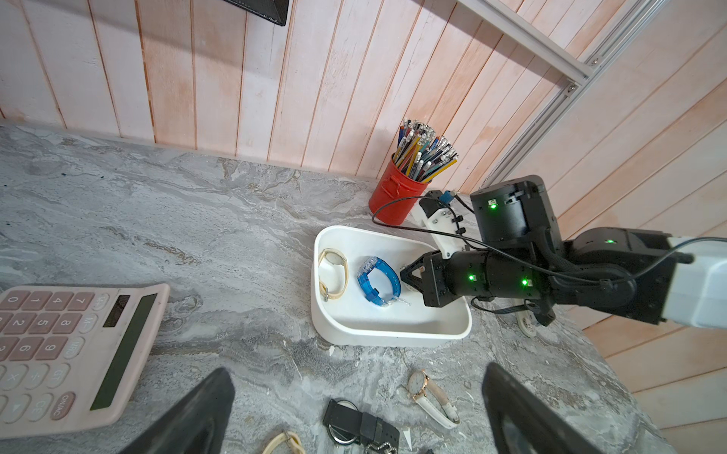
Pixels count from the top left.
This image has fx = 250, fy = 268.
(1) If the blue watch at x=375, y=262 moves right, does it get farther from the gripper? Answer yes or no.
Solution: yes
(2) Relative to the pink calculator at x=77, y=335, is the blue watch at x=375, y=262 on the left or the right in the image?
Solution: right
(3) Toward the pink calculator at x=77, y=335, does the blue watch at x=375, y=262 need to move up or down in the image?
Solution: down
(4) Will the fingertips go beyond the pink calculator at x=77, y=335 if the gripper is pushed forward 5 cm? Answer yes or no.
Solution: no
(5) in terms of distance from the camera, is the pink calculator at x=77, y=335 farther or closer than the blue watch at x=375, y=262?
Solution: closer
